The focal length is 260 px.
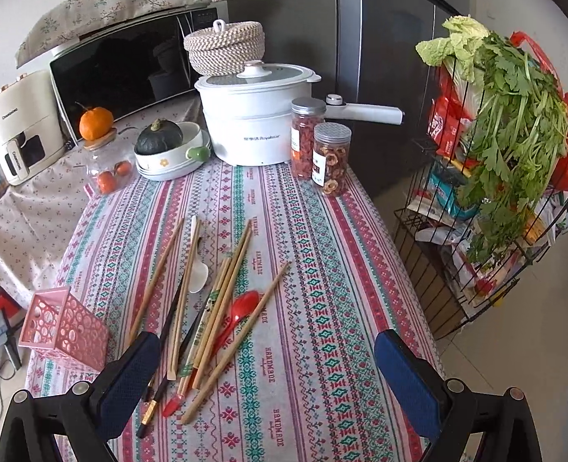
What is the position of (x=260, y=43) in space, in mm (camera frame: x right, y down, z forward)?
(-40, -389, 422)

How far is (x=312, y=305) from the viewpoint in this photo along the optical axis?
0.966ft

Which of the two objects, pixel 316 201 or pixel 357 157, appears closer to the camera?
pixel 316 201

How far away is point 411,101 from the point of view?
2.284 ft

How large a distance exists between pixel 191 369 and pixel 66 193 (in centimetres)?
64.6

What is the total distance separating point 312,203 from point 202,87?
0.290 m

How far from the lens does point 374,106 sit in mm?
486

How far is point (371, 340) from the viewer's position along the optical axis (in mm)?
256

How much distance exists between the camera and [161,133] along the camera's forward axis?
44.1 cm

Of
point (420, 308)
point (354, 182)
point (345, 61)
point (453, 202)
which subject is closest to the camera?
point (420, 308)

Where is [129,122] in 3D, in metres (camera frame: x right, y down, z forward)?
(-0.409, -0.308, 0.556)

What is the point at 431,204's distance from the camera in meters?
0.427

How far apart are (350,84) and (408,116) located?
1.095ft

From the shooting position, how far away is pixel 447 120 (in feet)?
1.081

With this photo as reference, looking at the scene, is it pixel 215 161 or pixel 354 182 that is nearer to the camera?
pixel 354 182

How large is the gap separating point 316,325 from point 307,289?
0.163ft

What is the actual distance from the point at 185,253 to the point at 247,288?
0.114 meters

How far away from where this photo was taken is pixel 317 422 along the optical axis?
195mm

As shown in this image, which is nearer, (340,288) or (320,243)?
(340,288)

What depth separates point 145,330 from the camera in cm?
27.0

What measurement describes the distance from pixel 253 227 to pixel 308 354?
209 mm

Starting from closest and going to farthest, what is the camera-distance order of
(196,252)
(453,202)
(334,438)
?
(334,438), (196,252), (453,202)

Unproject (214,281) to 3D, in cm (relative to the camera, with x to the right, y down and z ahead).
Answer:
(-9.2, 6.6, 32.4)
